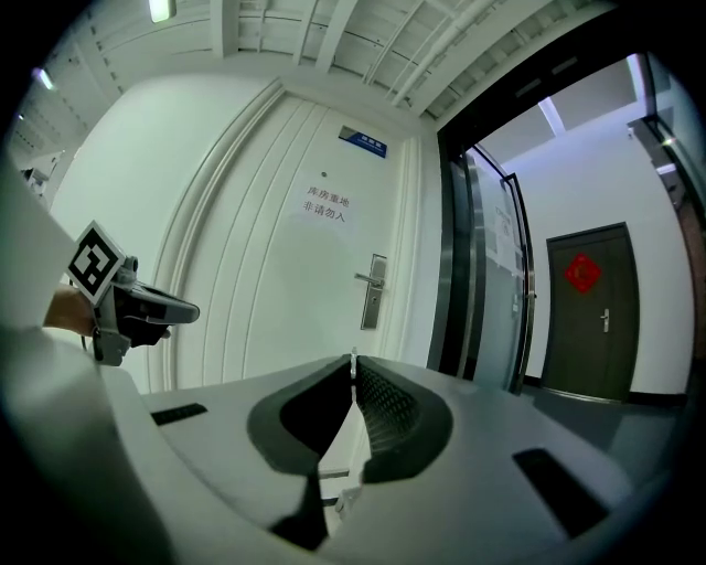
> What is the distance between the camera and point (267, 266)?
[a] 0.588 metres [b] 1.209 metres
a
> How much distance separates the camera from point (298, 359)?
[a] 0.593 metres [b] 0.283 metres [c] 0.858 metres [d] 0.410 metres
a
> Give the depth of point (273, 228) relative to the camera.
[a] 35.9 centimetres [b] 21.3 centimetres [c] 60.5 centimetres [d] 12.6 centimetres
c
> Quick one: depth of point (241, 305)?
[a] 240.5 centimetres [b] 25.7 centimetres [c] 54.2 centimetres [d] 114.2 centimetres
c
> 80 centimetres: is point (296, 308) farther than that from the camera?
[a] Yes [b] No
b
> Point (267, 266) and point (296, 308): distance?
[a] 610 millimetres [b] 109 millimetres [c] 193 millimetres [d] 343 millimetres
c
